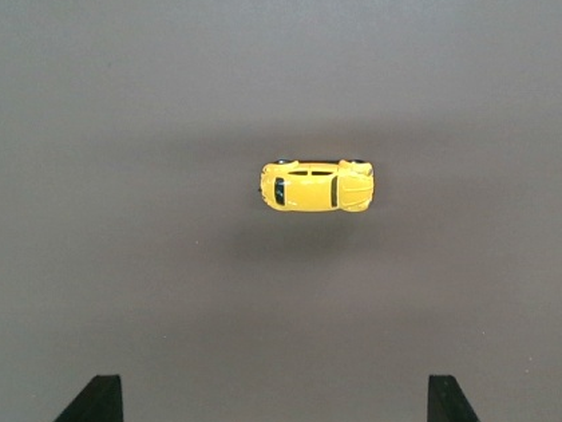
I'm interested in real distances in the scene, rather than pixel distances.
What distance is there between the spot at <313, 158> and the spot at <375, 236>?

roughly 3.9 in

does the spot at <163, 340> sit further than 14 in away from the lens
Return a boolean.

true

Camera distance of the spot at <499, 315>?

roughly 20.9 in

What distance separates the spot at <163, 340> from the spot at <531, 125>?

roughly 17.0 in

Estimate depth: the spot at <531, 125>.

roughly 18.4 in

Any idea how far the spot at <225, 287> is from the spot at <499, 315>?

roughly 11.3 in

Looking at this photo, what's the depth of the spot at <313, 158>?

roughly 19.5 in

